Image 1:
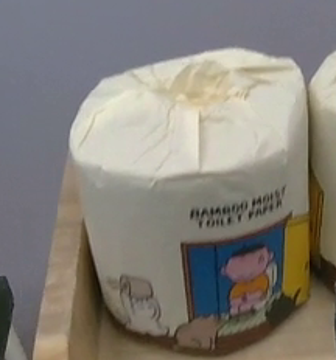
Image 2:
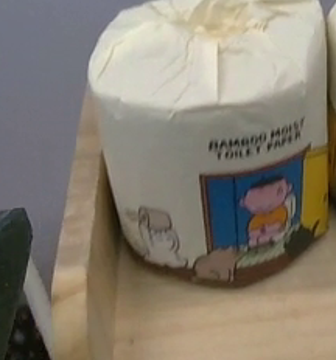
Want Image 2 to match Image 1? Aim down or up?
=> Up
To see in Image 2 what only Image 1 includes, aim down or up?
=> Up
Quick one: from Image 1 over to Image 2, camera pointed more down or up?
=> Down
